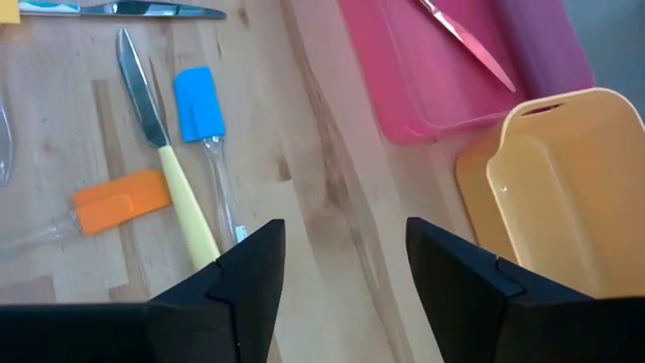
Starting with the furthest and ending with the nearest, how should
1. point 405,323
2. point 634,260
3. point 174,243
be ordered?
point 634,260 > point 405,323 > point 174,243

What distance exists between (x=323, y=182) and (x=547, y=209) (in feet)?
0.743

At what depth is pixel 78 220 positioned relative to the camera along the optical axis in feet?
0.739

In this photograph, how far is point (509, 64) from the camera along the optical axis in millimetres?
345

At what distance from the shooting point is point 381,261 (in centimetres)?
27.1

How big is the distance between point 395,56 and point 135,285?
9.74 inches

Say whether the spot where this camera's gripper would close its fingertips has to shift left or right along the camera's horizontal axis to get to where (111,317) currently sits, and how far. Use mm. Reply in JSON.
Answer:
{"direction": "left", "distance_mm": 33}

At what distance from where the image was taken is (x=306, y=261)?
10.12 inches

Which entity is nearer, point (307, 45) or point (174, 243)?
point (174, 243)

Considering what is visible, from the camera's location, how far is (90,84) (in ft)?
0.807

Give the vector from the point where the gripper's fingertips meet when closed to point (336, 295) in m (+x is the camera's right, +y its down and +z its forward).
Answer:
(0.001, 0.073, 0.148)

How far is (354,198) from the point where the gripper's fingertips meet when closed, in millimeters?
170

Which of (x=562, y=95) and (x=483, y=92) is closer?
(x=562, y=95)

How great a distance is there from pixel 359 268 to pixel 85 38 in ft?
0.923

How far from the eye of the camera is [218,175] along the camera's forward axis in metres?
0.255

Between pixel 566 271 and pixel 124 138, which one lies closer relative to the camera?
pixel 124 138

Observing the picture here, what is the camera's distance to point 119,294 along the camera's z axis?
222 millimetres

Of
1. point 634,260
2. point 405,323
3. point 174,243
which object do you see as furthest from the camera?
point 634,260

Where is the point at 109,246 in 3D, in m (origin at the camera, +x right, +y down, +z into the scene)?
(-0.148, 0.047, 0.227)

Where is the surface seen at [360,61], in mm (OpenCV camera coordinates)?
(37, -110, 304)

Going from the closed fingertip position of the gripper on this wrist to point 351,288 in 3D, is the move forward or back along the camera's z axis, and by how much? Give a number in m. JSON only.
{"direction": "forward", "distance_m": 0.152}

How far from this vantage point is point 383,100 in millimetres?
279

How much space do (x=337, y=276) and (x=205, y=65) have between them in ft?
0.670

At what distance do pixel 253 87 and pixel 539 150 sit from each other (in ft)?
0.941

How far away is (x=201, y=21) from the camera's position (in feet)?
0.914

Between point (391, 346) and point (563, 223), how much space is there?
21.1 centimetres

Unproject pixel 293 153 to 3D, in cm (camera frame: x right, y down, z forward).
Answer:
(-2.3, -2.1, 27.3)
